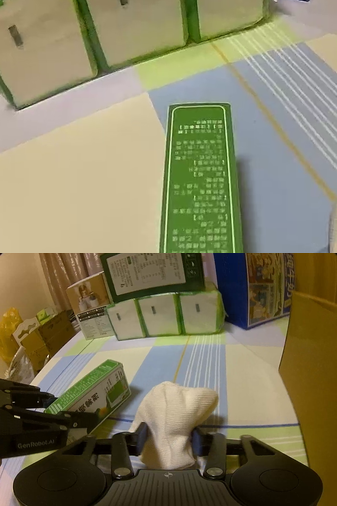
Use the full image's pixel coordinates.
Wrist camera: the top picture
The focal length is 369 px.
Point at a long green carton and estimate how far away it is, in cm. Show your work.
Position in the image: (201, 220)
Endpoints: (160, 226), (242, 223)
Span in the image = sqrt((242 - 160)**2 + (226 - 223)**2) = 82 px
Real span ~ 2.9 cm
Depth = focal length * real span / span in the image = 369 * 2.9 / 82 = 13.0 cm
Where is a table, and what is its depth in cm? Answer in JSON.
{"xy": [55, 180], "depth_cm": 22.7}
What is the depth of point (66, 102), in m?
0.273
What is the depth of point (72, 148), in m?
0.242
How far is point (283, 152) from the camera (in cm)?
22.7
